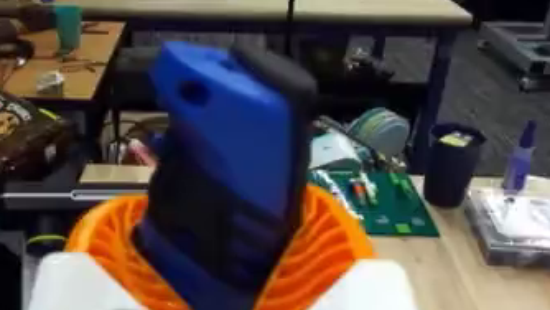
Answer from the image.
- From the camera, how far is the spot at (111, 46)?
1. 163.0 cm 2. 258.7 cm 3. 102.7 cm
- 1
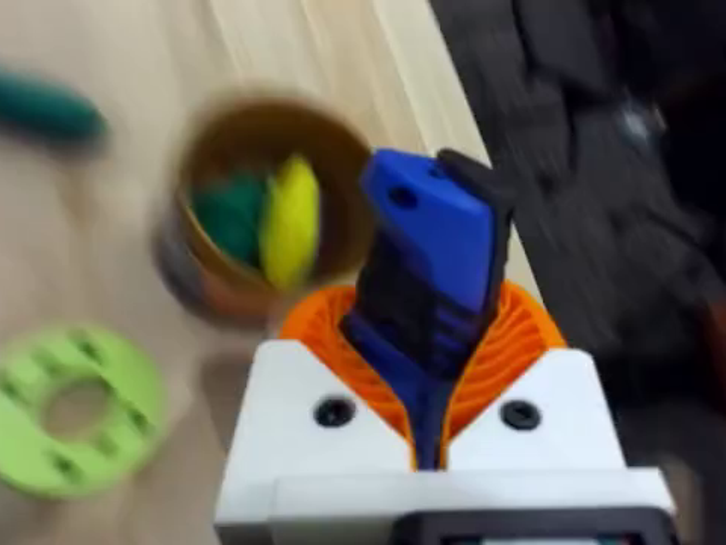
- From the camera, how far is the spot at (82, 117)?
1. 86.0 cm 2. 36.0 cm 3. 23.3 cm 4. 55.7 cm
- 2
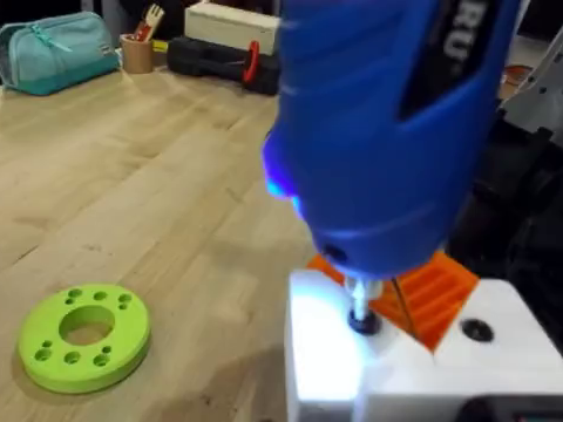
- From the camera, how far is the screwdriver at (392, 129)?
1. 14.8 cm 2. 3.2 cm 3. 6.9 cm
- 3
